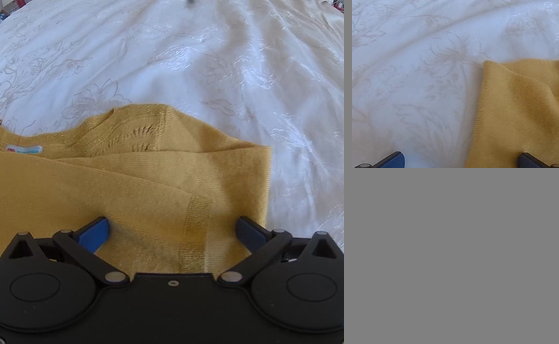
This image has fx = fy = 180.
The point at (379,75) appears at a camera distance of 19.0 cm.
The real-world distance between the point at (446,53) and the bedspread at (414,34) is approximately 6.3 cm.
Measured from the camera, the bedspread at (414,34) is 23.2 cm away.
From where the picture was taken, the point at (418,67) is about 19.2 cm away.
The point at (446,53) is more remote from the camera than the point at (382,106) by 3.7 cm.
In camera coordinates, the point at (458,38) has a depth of 21.6 cm.
